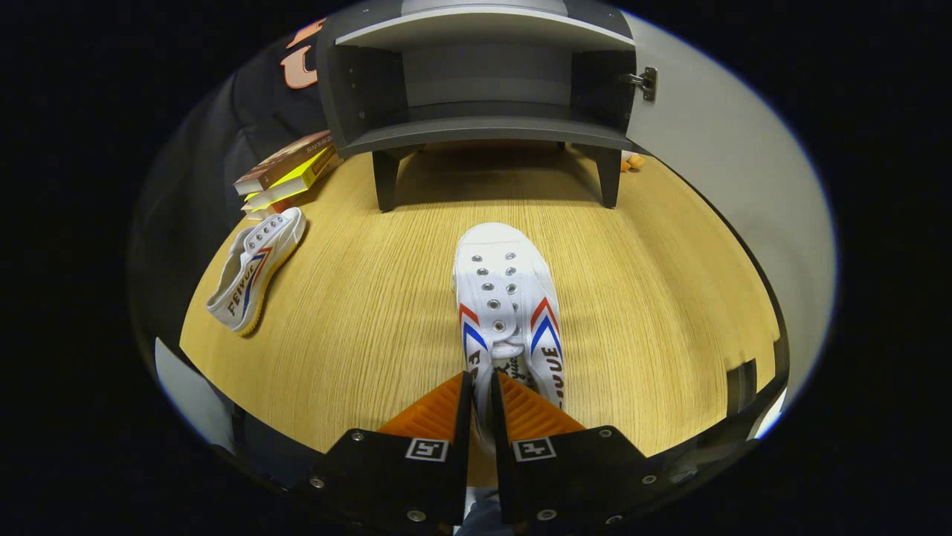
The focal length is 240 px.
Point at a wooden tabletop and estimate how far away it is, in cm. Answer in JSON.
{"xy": [654, 297], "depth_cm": 20.9}
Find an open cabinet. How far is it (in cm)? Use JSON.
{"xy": [484, 126], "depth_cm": 20.2}
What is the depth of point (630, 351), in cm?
17.7
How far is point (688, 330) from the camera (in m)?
0.18
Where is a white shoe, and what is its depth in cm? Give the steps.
Location: (508, 313)
Endpoints: (462, 336), (559, 322)
Size in the image = √((559 − 462)² + (336 − 322)²) = 98 px
Physical size ≈ 6.2 cm
Depth = focal length × physical size / size in the image = 240 × 6.2 / 98 = 15.2 cm
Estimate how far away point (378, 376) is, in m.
0.17
